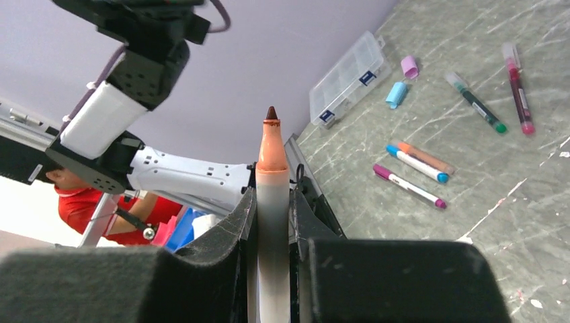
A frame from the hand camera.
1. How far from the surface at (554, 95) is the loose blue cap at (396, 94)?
221 millimetres
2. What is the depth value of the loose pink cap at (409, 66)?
504 millimetres
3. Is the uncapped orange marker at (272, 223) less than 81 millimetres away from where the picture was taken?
no
